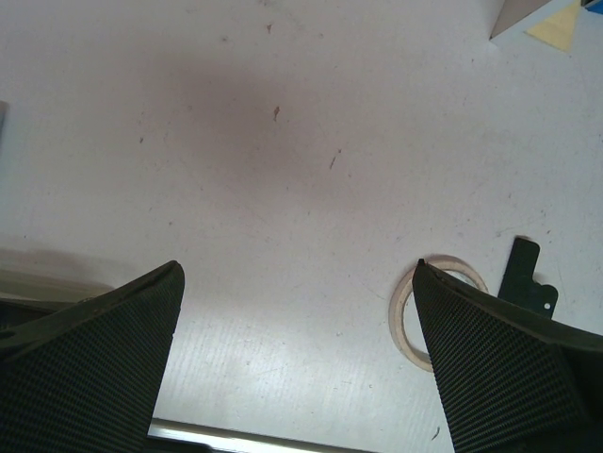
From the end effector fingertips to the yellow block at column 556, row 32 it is 35 cm.
